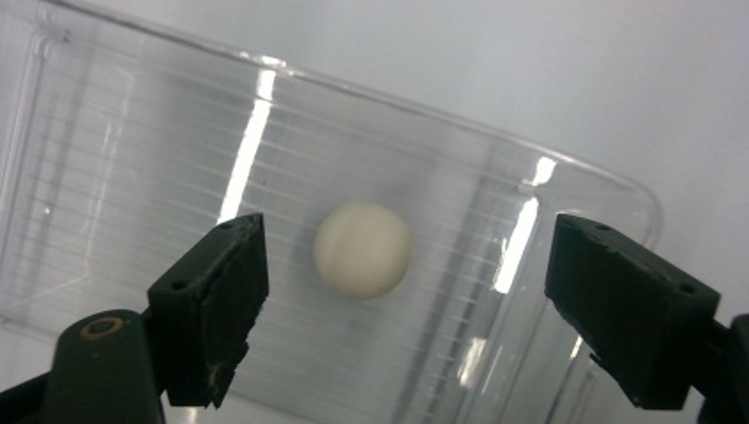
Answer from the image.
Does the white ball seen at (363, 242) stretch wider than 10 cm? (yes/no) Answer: no
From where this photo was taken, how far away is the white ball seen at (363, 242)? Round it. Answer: Around 0.16 m.
